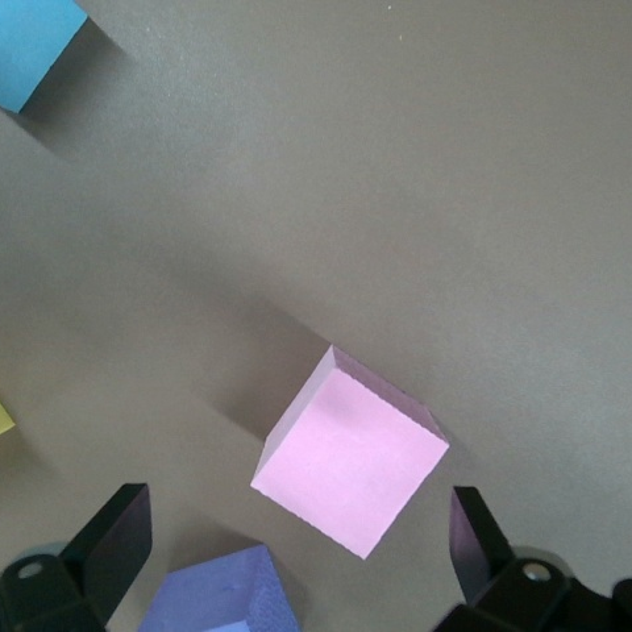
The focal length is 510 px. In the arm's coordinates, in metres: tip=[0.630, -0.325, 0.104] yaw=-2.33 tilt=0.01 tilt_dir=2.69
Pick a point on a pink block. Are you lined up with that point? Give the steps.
Pink block: at (352, 448)
Spot straight below the gripper: (307, 457)
Offset right in the picture ≈ 0.019 m
Offset up in the picture ≈ 0.004 m
Picture right, in the arm's axes = (cos(yaw), sin(yaw)) = (cos(-2.33), sin(-2.33)) = (-0.688, -0.725)
Picture up, in the arm's axes = (-sin(yaw), cos(yaw)) = (0.725, -0.688)
Move = offset right × picture right + offset up × picture up = 0.019 × (-0.688, -0.725) + 0.004 × (0.725, -0.688) = (-0.010, -0.017) m
Goal = tip + move = (0.630, -0.325) + (-0.010, -0.017) = (0.620, -0.342) m
Length of the move = √((-0.010)² + (-0.017)²) = 0.01972 m
Lined up (within 0.02 m)? 0.01972 < 0.02, so yes
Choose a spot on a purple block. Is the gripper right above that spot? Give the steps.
Purple block: at (232, 593)
Spot straight below the gripper: (307, 457)
Offset right in the picture ≈ -0.040 m
Offset up in the picture ≈ -0.077 m
Picture right, in the arm's axes = (cos(yaw), sin(yaw)) = (cos(-2.33), sin(-2.33)) = (-0.688, -0.725)
Picture up, in the arm's axes = (-sin(yaw), cos(yaw)) = (0.725, -0.688)
Move = offset right × picture right + offset up × picture up = -0.040 × (-0.688, -0.725) + (-0.077) × (0.725, -0.688) = (-0.028, 0.082) m
Goal = tip + move = (0.630, -0.325) + (-0.028, 0.082) = (0.602, -0.243) m
Length of the move = √((-0.028)² + 0.082²) = 0.087 m
Lined up (within 0.02 m)? 0.087 ≥ 0.02, so no
